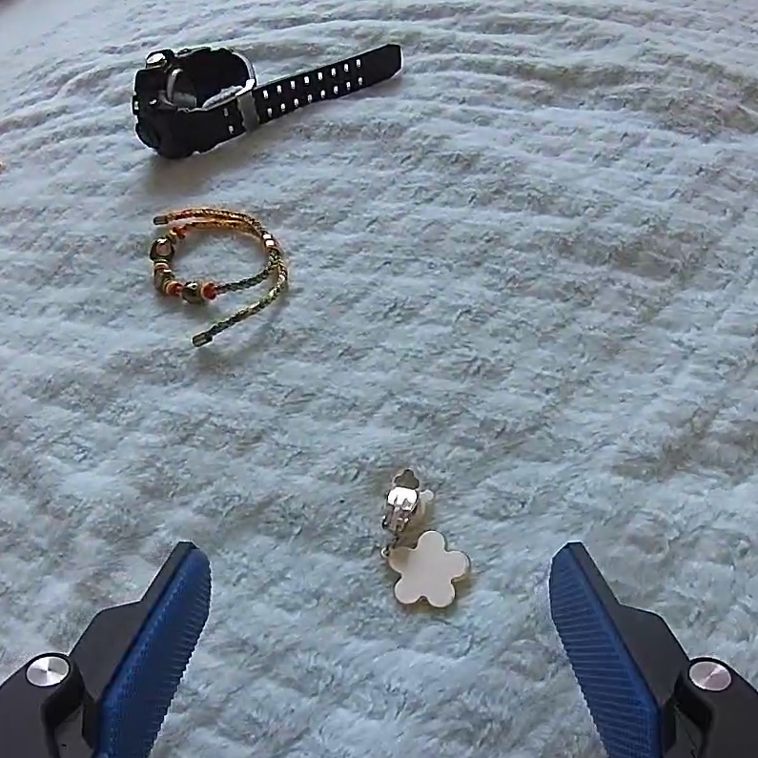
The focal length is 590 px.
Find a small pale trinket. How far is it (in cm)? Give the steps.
Pixel: (426, 569)
Edge pixels: (395, 588), (465, 555)
Apparent size = √((465 - 395)² + (588 - 555)²) = 77 px
Actual size ≈ 2.0 cm
Distance from the camera = focal length · actual size / apparent size = 590 · 2.0 / 77 = 15.3 cm
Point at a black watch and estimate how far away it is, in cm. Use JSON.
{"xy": [204, 88], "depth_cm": 27.1}
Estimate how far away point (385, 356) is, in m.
0.179
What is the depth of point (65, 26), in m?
0.463
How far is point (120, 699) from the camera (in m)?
0.072
